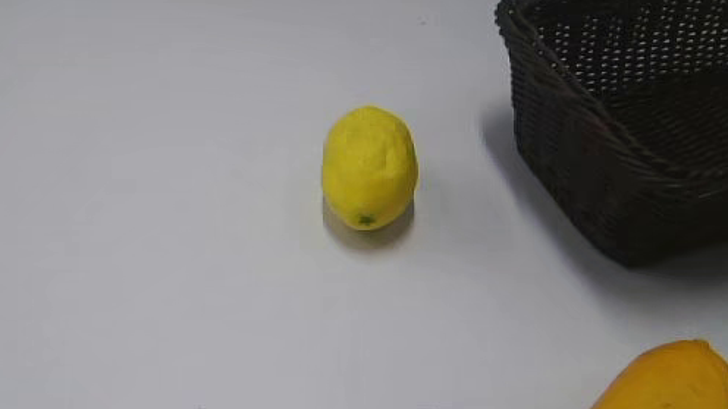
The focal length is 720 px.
the lemon seen at (369, 157) measured width (inches): 2.1
